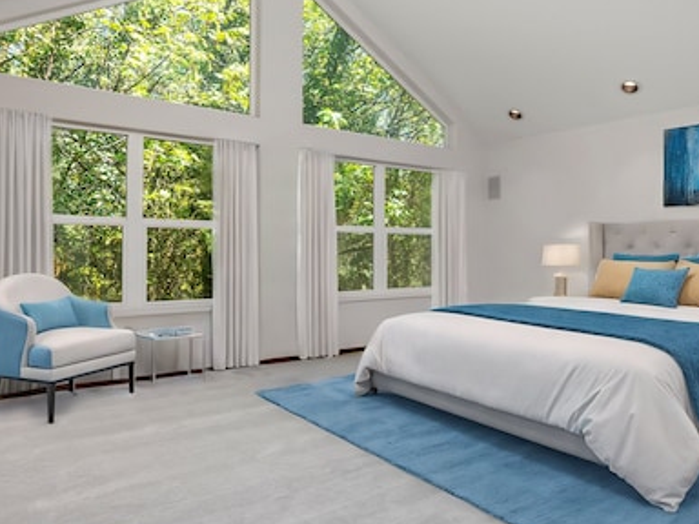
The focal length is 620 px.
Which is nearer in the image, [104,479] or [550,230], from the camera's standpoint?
[104,479]

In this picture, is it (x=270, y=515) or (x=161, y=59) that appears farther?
(x=161, y=59)

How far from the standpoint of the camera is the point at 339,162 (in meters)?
6.16

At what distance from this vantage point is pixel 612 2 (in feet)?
14.7

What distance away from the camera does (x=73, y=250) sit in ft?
15.6

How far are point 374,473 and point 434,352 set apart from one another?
0.95 meters

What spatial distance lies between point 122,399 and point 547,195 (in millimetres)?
4460

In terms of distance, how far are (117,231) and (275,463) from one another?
104 inches

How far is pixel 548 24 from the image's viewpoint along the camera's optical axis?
4.95 metres

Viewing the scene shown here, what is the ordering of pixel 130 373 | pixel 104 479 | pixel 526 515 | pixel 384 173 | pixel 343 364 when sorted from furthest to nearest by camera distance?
pixel 384 173 > pixel 343 364 > pixel 130 373 > pixel 104 479 > pixel 526 515

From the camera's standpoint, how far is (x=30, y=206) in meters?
4.41

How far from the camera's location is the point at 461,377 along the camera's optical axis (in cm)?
346

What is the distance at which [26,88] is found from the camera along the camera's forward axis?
14.5 ft

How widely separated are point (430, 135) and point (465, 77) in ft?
2.62

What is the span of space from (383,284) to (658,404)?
13.4 ft

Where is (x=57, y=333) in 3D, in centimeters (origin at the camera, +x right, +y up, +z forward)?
(-185, -45, 409)

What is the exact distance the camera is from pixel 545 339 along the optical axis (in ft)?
10.6

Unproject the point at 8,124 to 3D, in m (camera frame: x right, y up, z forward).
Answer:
(-2.32, 0.95, 4.31)

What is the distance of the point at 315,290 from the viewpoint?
5785mm

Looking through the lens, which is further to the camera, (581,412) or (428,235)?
(428,235)

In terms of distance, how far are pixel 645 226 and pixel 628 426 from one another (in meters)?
3.40

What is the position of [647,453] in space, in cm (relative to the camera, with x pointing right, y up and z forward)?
(121, -77, 252)

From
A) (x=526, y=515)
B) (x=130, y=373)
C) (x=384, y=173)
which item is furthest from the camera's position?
(x=384, y=173)
